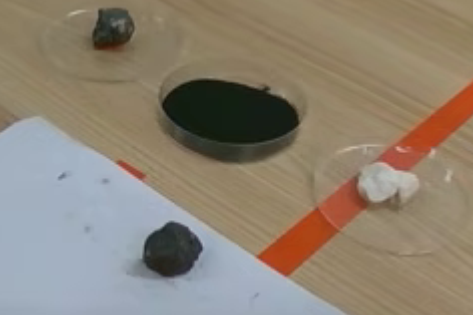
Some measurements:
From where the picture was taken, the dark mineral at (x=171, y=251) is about 37.4cm away.
